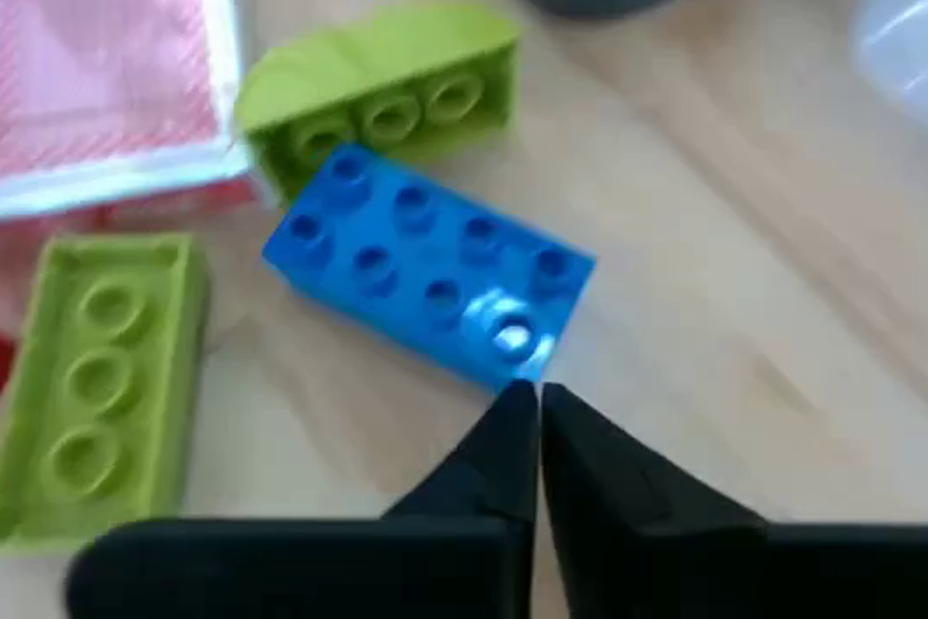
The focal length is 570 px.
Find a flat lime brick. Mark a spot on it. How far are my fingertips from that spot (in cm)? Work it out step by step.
Where the fingertips would meet: pixel (541, 404), depth ≈ 10.9 cm
Flat lime brick: pixel (95, 379), depth ≈ 11.8 cm
Forward = object depth − fingertip depth = 11.8 − 10.9 = 0.9 cm
Right of the fingertips ≈ -9.2 cm
Down from the fingertips ≈ -0.3 cm
Straight-line distance = √(forward² + right² + down²) = √(0.9² + (-9.2)² + (-0.3)²) = 9.2 cm
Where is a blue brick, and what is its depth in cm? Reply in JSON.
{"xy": [428, 267], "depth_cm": 11.7}
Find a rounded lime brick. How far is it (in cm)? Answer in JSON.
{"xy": [377, 93], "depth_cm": 13.0}
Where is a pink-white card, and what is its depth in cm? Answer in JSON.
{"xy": [95, 89], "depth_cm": 13.4}
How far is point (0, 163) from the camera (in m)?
0.126
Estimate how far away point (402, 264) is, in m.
0.117
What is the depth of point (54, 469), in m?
0.109
